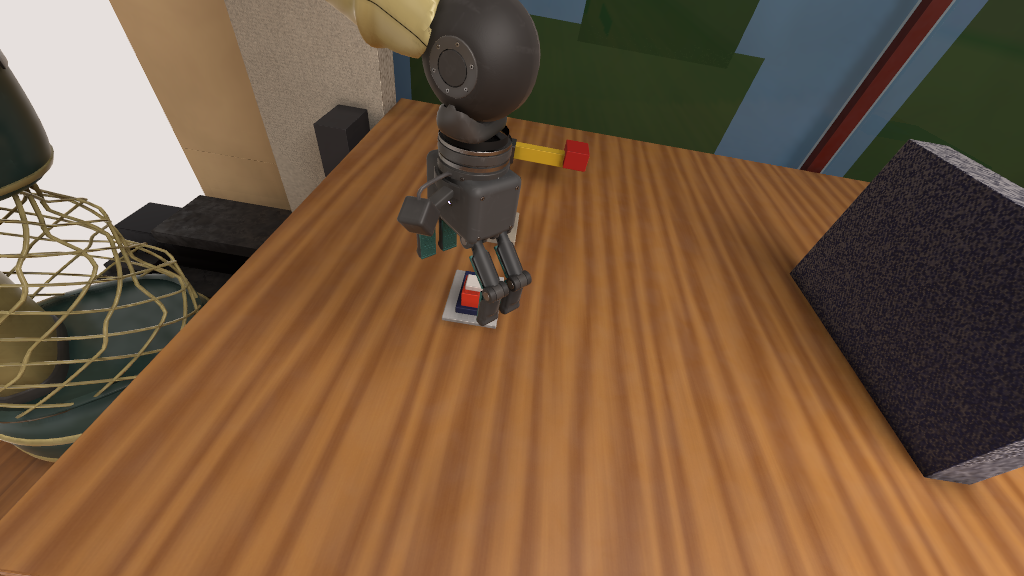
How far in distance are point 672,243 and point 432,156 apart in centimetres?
69.2

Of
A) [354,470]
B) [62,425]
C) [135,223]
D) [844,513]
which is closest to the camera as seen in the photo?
[354,470]

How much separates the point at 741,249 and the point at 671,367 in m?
0.458

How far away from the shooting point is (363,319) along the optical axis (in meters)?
0.592

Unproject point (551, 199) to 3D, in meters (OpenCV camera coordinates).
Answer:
(0.098, -0.221, 0.932)

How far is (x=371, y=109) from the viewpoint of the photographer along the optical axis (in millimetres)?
1139

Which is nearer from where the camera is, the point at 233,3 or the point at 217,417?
the point at 217,417

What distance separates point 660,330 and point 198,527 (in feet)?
2.196

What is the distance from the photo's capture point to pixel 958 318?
20.58 inches

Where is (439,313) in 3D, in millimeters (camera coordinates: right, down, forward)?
(-121, 42, 622)

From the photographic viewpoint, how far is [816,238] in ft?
3.208

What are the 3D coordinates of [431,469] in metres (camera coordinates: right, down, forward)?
(-0.097, 0.218, 0.449)

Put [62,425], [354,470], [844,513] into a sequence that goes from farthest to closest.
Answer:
[62,425]
[844,513]
[354,470]

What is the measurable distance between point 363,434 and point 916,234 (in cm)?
88.1

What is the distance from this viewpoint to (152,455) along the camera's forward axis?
16.50 inches

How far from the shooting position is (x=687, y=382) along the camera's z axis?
59.2cm

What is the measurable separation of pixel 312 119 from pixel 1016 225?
152.2 centimetres

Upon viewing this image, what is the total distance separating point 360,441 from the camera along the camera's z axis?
1.511 ft

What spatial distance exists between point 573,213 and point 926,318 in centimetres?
62.5

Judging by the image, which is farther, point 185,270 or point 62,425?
point 185,270

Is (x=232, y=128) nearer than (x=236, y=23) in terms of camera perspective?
No

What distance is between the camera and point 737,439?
1.750 feet

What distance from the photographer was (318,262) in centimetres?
66.7
